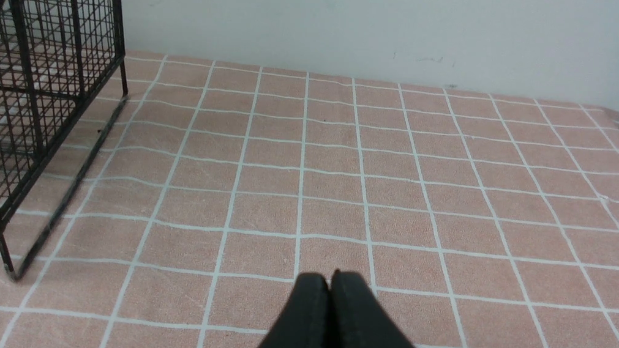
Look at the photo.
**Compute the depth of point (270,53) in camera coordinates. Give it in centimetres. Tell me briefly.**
Roughly 58.9 cm from the viewpoint.

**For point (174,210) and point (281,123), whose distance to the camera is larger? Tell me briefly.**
The farther one is point (281,123).

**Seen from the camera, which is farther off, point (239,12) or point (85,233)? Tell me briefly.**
Point (239,12), it's more distant.

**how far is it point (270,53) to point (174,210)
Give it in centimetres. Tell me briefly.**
Straight line: 26.5 cm.

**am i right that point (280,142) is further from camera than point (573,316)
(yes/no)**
Yes.

